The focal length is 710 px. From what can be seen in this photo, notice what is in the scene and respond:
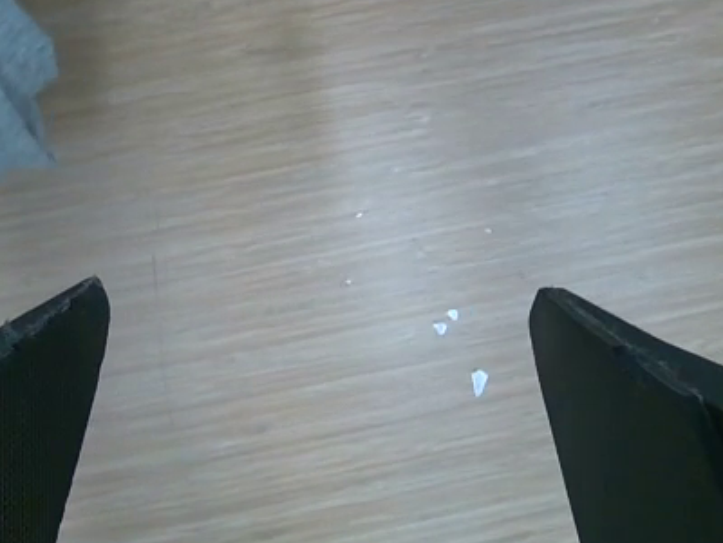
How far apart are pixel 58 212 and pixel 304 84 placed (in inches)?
5.65

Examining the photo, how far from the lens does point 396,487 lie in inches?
17.02

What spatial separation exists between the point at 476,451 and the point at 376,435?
0.201ft

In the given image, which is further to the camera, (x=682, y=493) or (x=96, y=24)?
(x=96, y=24)

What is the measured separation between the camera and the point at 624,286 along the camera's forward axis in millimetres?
412

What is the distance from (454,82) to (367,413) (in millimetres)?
192

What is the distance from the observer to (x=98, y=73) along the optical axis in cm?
34.3

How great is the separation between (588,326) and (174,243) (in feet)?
0.945

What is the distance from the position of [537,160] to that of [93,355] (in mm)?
296

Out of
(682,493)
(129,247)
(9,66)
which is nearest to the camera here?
(682,493)

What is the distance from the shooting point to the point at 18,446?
10.6 centimetres

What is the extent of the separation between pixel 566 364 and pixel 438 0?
269 mm

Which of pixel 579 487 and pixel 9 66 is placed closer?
pixel 579 487

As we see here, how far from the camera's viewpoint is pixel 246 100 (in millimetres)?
356

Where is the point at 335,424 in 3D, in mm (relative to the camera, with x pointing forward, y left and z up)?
(415, 15, -87)

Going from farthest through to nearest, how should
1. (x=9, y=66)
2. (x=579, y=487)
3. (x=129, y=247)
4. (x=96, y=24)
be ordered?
(x=129, y=247) → (x=96, y=24) → (x=9, y=66) → (x=579, y=487)

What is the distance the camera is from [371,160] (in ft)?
1.222

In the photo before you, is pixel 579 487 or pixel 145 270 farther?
pixel 145 270

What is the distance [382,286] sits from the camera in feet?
1.293

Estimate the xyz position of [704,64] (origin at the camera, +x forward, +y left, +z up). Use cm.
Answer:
(37.9, -18.6, 11.2)

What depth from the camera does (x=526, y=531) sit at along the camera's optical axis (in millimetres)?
453

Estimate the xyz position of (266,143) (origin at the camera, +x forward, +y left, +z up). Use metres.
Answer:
(0.363, 0.049, 0.066)

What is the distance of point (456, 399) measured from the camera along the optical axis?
420 millimetres
